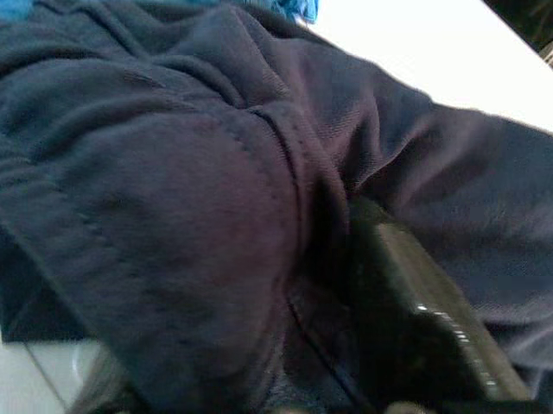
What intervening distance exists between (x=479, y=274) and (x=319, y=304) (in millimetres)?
42

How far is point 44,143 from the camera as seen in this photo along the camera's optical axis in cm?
6.2

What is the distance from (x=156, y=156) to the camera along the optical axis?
0.058 m

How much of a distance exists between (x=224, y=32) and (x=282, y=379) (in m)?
0.085

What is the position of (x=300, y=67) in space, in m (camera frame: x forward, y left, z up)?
(0.099, -0.006, 0.038)

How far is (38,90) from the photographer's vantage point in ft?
0.218

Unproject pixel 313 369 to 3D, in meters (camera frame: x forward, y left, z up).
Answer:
(0.082, -0.008, -0.039)

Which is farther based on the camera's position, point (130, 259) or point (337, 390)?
point (337, 390)

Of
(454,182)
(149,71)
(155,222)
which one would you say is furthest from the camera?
(454,182)

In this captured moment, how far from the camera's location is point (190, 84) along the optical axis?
78 millimetres

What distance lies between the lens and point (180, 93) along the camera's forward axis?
0.245ft

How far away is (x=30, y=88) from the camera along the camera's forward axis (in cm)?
6.7

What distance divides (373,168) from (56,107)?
7.2cm

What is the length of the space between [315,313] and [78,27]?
3.96 inches

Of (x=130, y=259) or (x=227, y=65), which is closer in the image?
(x=130, y=259)

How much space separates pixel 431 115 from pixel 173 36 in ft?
0.250

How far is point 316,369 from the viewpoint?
0.081 meters

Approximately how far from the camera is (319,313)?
0.277ft

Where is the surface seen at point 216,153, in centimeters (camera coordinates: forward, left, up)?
(6.1, 1.1, 0.9)

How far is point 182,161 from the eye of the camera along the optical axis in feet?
0.192

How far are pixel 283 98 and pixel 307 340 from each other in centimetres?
5.9

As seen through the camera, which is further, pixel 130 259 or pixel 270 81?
pixel 270 81

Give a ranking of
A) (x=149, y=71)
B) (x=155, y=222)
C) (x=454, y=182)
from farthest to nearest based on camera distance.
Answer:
(x=454, y=182)
(x=149, y=71)
(x=155, y=222)
